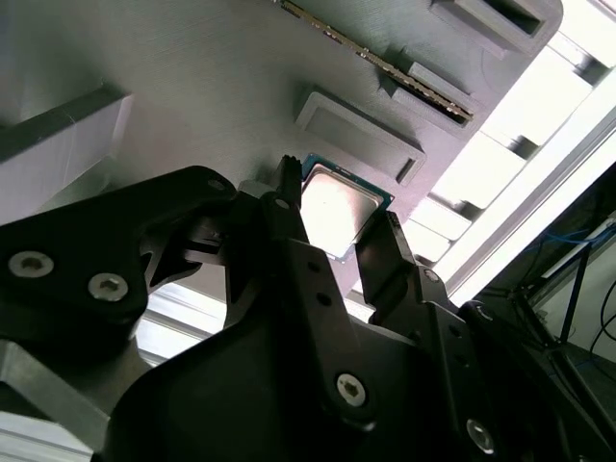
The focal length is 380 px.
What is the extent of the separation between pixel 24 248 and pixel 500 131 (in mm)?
187

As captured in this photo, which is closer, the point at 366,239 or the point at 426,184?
the point at 366,239

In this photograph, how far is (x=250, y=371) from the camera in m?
0.067

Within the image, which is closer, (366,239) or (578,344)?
(366,239)

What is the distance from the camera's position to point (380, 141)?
0.538 feet

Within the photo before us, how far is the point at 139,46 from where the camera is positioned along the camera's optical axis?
0.155 metres

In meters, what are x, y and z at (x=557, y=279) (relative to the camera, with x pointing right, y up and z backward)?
(0.750, -0.152, -1.128)

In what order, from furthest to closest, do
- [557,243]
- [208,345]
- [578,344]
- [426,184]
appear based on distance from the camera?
[578,344]
[557,243]
[426,184]
[208,345]

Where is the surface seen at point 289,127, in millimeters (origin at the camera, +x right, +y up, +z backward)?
(-8, 46, -172)

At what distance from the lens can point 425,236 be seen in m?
0.210

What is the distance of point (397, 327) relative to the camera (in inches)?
4.20

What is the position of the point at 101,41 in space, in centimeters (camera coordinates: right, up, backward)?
(-8.5, 7.7, -15.5)

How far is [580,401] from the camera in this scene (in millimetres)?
890

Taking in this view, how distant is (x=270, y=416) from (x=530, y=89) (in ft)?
0.577

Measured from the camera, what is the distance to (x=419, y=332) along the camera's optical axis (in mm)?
96

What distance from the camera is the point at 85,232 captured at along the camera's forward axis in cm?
7.5

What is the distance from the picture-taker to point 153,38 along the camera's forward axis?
0.154 metres

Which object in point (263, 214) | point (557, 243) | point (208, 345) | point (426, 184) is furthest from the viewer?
point (557, 243)

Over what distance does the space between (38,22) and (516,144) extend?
215 millimetres

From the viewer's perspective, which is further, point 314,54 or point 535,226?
point 535,226

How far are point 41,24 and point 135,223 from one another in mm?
128

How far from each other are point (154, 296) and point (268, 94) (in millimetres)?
148
